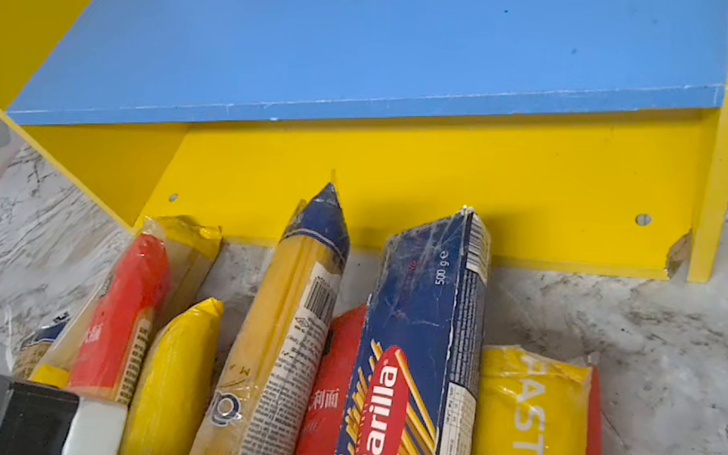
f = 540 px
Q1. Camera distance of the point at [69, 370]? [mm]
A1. 425 mm.

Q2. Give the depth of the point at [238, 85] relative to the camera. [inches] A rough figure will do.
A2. 14 in.

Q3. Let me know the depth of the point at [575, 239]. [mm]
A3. 361 mm.

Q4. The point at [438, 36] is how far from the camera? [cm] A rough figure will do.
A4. 32 cm.

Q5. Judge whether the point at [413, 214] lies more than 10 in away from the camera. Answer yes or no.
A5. Yes.

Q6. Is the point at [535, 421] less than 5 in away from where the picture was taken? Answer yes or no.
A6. No.

